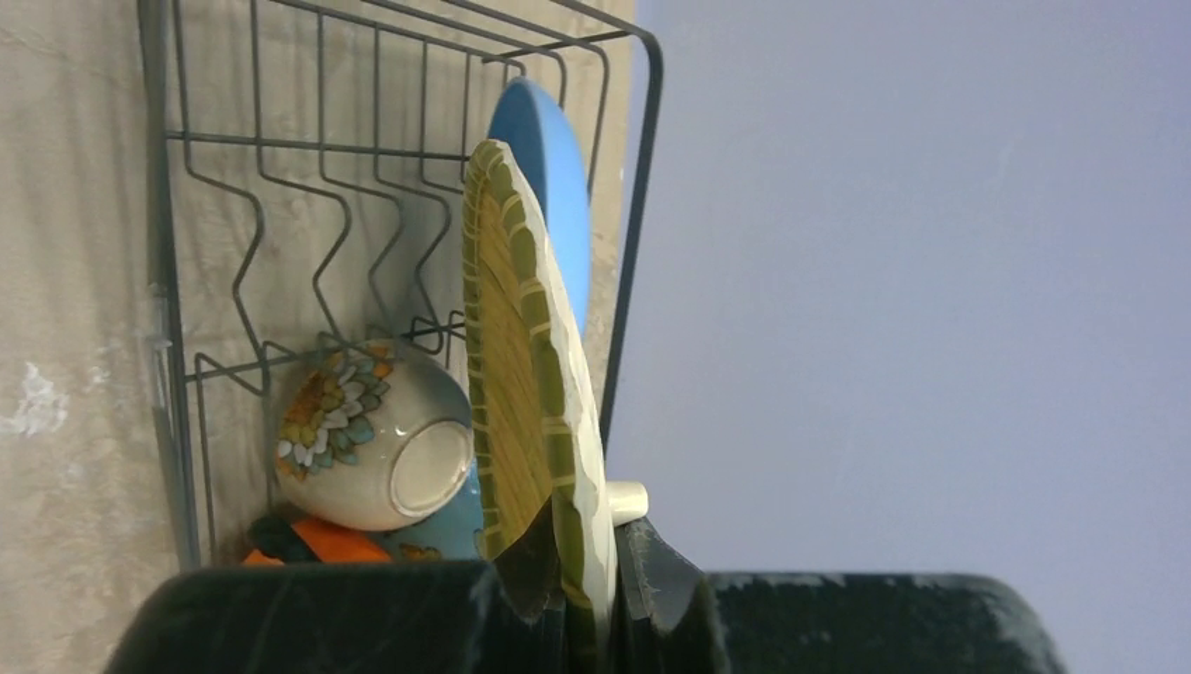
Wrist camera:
Where should a text box go to avoid covering the white bowl located at (374, 443), left or right?
1. right
2. left
Answer: 1
A person stands in front of the camera, facing it. Which of their hands, right or left, is farther from the white bowl located at (374, 443)?
1. left
2. right
Answer: 1
